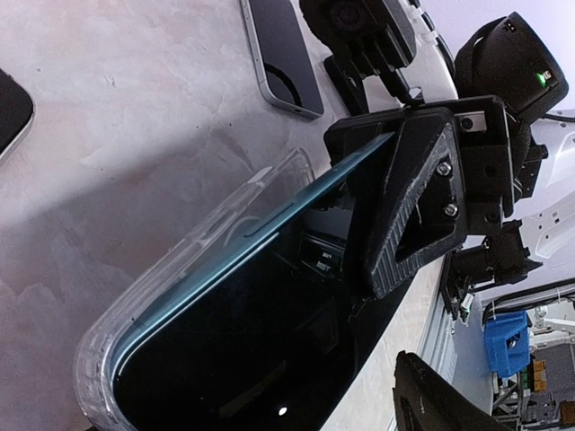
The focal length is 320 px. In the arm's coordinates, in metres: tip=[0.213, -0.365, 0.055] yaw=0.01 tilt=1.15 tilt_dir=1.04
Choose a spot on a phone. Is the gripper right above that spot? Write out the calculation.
Phone: pixel (284, 71)
Where the gripper would land: (292, 373)
Offset right in the picture ~ 0.036 m (as if seen from straight overhead; perspective puts the point's pixel left of the landing spot)
Offset up in the picture ~ 0.203 m
Picture right, in the arm's axes = (cos(yaw), sin(yaw)) = (cos(0.01), sin(0.01)) = (1.000, 0.010)
Picture up, in the arm's axes = (-sin(yaw), cos(yaw)) = (-0.010, 1.000)
Move = offset right * picture right + offset up * picture up = 0.036 * (1.000, 0.010) + 0.203 * (-0.010, 1.000) = (0.034, 0.203) m
Target = tip + move = (0.213, -0.365) + (0.034, 0.203) = (0.247, -0.162) m
Length of the move = sqrt(0.034**2 + 0.203**2) = 0.206 m
Lined up (within 0.02 m)? 0.206 >= 0.02, so no
